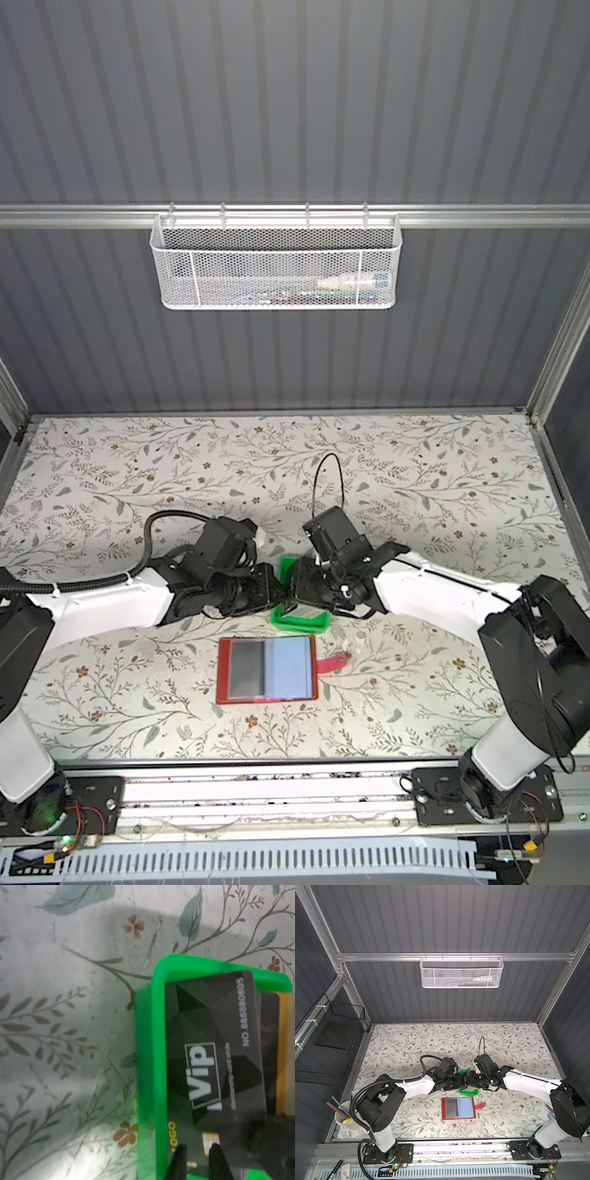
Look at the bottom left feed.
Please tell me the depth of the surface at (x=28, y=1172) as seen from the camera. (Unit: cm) 10.8 cm.
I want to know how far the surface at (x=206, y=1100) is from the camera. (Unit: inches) 3.9 in.
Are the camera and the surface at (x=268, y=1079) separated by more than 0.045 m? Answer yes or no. Yes.
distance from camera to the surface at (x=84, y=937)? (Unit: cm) 10.8 cm.
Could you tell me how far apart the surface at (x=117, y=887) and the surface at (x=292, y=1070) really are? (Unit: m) 0.126 m.
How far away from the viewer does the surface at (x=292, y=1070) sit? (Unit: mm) 110 mm.
